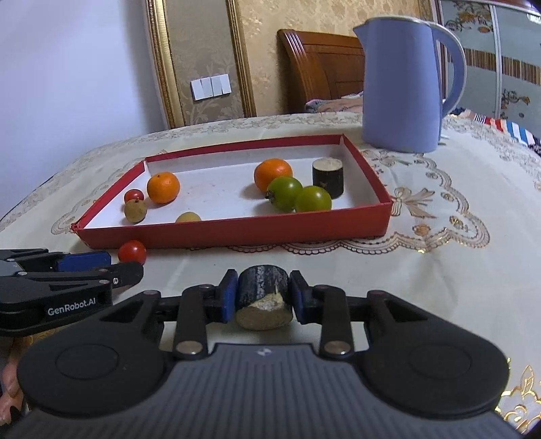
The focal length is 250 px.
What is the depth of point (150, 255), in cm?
22.2
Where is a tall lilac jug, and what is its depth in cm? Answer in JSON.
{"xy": [404, 110], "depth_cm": 33.0}
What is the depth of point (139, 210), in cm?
26.4
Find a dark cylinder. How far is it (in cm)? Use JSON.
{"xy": [327, 171], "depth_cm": 24.3}
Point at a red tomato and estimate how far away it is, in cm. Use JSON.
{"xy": [132, 250], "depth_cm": 20.1}
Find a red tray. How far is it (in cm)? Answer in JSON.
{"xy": [218, 189], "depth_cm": 31.3}
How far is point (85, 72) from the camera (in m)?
0.706
